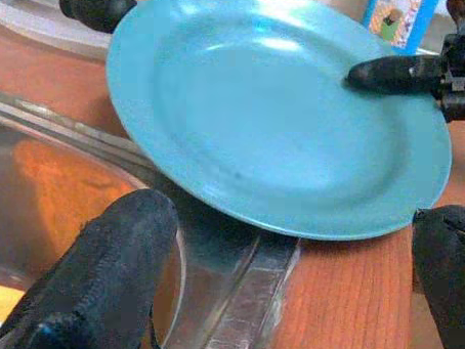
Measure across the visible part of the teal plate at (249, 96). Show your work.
Actual size: about 22.5 cm
Edge pixels: (115, 29), (441, 192)
Size in the image = sqrt((441 - 115)^2 + (192 - 29)^2) = 364 px
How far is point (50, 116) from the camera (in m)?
0.281
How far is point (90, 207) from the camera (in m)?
0.267
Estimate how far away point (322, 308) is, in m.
0.197
